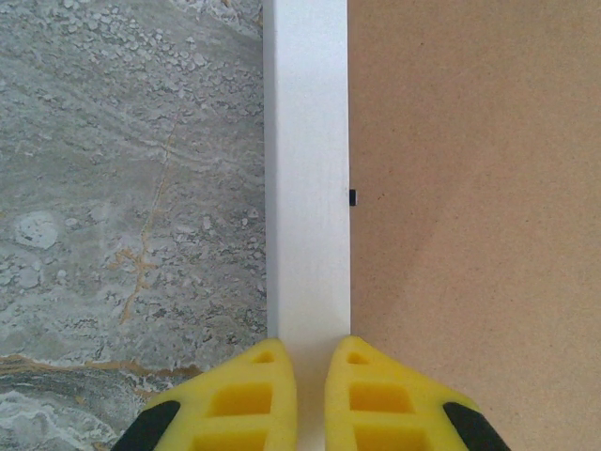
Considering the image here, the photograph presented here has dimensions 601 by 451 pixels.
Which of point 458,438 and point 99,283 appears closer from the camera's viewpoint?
point 458,438

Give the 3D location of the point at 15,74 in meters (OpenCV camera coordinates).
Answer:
(-0.077, -0.040, 0.097)

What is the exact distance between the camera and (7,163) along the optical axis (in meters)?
0.10

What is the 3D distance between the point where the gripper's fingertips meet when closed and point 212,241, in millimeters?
45

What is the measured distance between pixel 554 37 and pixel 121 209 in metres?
0.16

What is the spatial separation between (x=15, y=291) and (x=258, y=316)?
0.07 m

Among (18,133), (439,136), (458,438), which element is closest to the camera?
(458,438)

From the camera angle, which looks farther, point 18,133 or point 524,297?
point 524,297

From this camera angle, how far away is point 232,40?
0.11 metres

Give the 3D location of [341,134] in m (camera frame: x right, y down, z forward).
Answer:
(0.009, -0.022, 0.089)

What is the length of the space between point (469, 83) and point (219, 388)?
0.396ft

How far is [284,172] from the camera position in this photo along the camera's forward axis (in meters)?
0.09

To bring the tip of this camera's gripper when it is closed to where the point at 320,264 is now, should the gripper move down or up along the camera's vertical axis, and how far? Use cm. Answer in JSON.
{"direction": "up", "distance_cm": 2.6}

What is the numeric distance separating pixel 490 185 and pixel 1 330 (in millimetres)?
154

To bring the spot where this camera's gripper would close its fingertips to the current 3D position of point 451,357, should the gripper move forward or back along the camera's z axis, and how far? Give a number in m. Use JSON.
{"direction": "forward", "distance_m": 0.033}

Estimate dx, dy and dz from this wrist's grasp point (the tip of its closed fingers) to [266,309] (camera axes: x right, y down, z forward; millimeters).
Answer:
(-13, -10, 19)

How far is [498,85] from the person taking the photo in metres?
0.13

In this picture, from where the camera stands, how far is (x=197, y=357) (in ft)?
0.35

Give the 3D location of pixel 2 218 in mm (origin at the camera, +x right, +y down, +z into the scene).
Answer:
(-81, -2, 97)

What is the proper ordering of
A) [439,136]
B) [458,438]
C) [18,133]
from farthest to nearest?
[439,136]
[18,133]
[458,438]

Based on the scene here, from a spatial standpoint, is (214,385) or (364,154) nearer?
(214,385)

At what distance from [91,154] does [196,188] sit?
0.097ft

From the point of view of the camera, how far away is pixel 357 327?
4.66 inches

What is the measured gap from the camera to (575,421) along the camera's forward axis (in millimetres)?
137

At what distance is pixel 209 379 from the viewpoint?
2.78 inches

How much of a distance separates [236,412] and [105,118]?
8.4cm

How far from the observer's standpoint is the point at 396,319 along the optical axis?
12.1 cm
